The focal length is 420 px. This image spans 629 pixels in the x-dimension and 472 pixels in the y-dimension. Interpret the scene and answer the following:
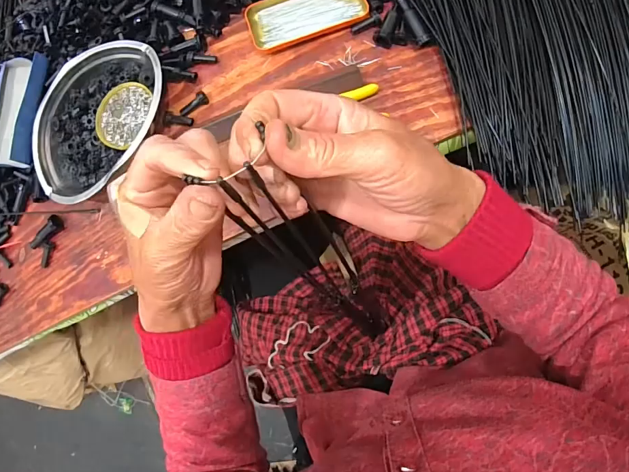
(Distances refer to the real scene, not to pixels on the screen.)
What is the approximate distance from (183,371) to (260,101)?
0.199 metres

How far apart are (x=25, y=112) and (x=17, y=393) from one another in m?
0.841

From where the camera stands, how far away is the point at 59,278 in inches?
19.83

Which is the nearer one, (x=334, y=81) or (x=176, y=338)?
(x=176, y=338)

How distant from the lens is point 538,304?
278 mm

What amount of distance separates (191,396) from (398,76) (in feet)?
1.280

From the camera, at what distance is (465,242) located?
25.0 centimetres

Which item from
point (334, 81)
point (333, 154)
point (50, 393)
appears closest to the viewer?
point (333, 154)

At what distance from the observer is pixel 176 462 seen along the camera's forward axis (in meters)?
0.316

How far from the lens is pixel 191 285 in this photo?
0.797 ft

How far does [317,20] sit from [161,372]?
42.6 centimetres

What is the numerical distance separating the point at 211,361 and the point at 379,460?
5.70 inches

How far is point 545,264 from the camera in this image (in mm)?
265

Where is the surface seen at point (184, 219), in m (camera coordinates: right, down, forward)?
(-0.062, -0.008, 0.194)

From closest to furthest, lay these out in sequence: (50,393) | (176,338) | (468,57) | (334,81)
(176,338)
(468,57)
(334,81)
(50,393)

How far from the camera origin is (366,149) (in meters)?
0.195

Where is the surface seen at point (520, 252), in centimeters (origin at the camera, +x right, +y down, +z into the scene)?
(14.0, 1.1, 26.0)

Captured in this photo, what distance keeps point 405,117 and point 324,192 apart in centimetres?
23.7

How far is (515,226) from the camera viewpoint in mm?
255

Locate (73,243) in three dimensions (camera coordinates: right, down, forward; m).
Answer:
(-0.328, 0.012, 0.504)

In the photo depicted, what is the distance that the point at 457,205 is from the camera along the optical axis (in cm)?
23.5

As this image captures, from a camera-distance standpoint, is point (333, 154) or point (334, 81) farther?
point (334, 81)
